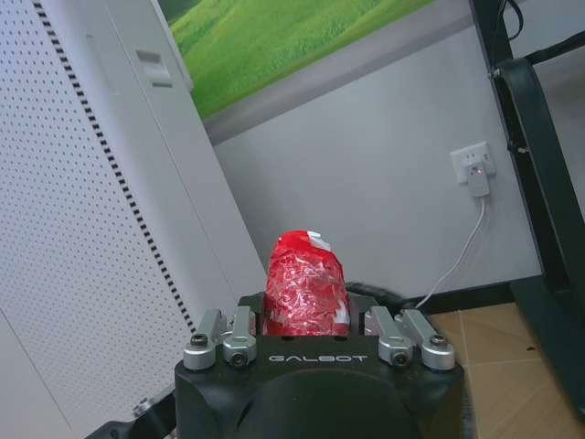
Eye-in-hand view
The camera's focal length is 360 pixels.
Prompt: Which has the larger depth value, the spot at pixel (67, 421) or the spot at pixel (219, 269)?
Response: spot at pixel (67, 421)

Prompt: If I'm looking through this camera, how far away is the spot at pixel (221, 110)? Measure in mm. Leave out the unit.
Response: 1068

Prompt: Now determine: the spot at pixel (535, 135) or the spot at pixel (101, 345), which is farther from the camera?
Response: spot at pixel (101, 345)

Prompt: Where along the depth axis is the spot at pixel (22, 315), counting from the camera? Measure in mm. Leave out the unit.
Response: 823

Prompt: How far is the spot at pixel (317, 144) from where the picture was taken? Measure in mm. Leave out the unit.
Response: 1002

